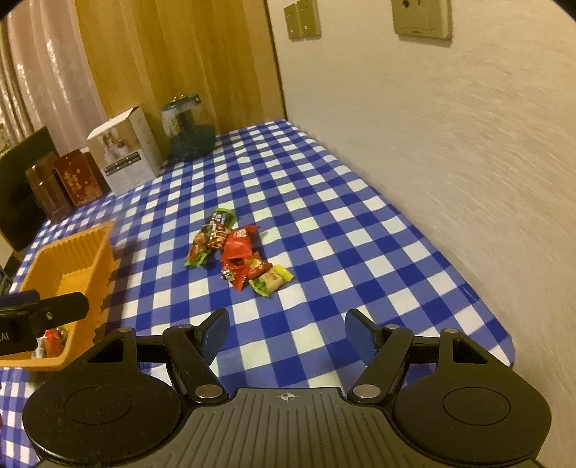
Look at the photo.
Camera-to-surface at x=253, y=156 range? Reply in plain English.
Around 599 millimeters.
How big is the depth gap between the surface at x=274, y=77 and the surface at x=244, y=334? Reply in plain English.
394 millimeters more distance.
In this image, which is closer: the surface at x=291, y=402 or the surface at x=248, y=85? Reply in plain English.
The surface at x=291, y=402 is closer.
What's the distance to the surface at x=410, y=270 from the camera position? Reply in plain English.
Around 298 millimeters.
Tell me the distance between the camera and the surface at x=338, y=359. Reply in plain English.
About 240 millimeters from the camera.
Give an estimate of the distance between the surface at x=338, y=359 and the surface at x=291, y=402. Reply in plain English.
Best guess: 204 millimeters.
